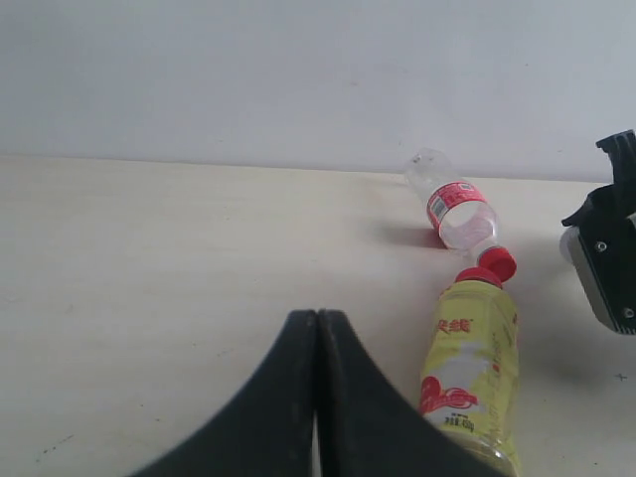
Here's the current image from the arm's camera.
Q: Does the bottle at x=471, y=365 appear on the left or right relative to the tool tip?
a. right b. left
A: a
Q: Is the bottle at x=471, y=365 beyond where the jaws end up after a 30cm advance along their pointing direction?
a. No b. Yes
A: a
